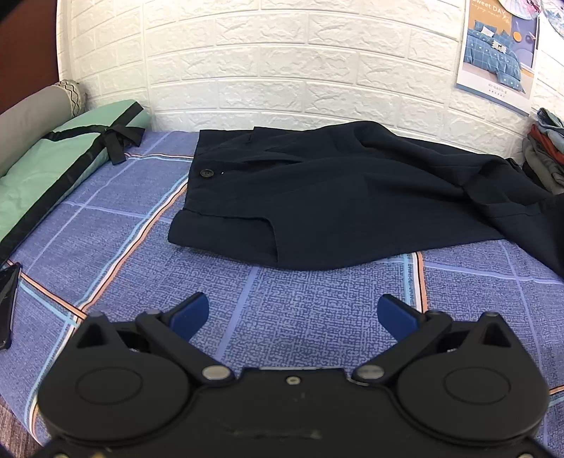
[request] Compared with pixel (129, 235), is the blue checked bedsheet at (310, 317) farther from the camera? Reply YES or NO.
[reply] NO.
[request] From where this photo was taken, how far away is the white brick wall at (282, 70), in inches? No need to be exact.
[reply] Around 19 in.
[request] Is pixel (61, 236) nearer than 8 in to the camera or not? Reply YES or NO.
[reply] NO.
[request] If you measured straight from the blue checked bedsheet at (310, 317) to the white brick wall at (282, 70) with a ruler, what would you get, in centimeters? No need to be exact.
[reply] Around 49 cm.
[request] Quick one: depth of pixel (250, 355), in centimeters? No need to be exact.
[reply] Around 19 cm.
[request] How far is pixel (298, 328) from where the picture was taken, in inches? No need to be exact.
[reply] Around 8 in.
